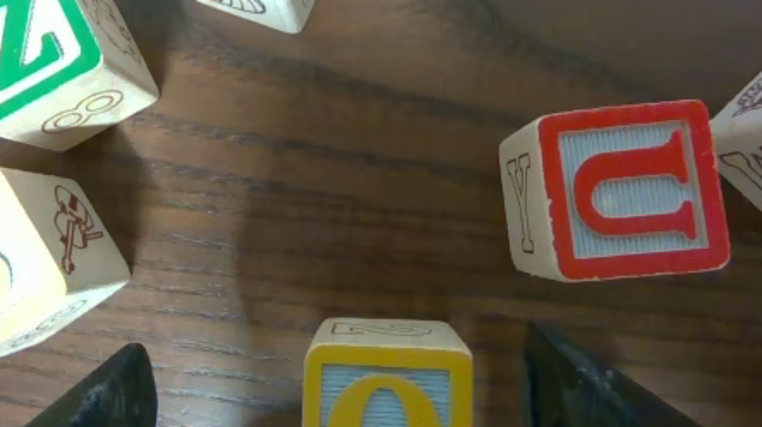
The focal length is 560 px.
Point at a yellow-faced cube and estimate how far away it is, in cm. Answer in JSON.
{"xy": [387, 415], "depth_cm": 9.6}
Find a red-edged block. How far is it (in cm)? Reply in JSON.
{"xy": [611, 184], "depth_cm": 9.7}
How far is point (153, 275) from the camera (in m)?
0.133
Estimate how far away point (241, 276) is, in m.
0.131
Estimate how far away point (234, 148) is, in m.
0.135
